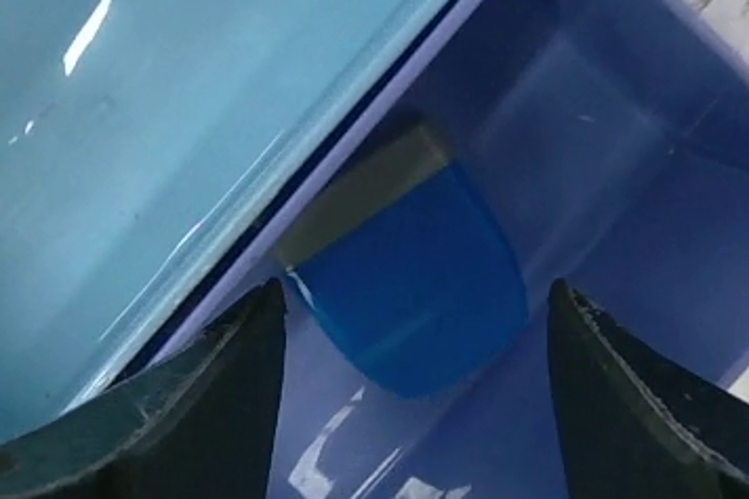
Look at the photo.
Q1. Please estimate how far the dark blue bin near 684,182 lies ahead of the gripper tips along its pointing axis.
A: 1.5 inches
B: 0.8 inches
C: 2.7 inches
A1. A

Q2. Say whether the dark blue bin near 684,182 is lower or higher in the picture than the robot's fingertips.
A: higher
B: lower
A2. A

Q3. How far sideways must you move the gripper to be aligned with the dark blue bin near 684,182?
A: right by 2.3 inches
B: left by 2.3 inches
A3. A

